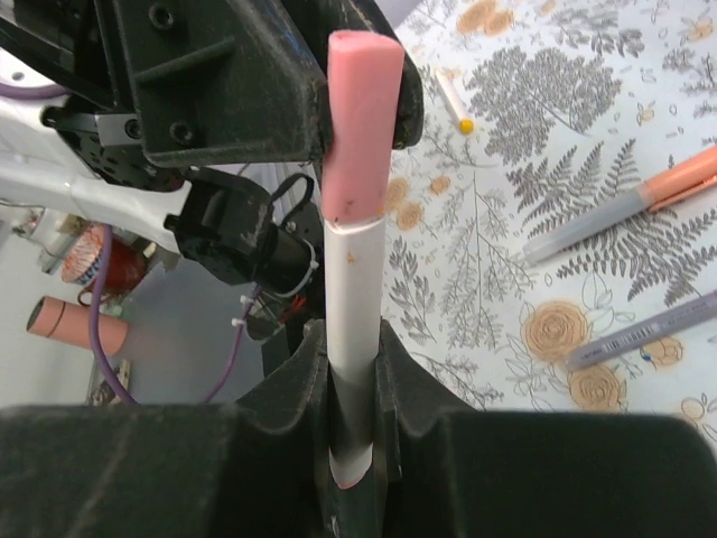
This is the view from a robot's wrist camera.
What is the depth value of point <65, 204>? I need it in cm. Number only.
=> 36.1
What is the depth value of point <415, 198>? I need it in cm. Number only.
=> 40.8
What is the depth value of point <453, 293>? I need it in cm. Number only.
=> 33.7
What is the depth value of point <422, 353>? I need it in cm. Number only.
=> 33.2
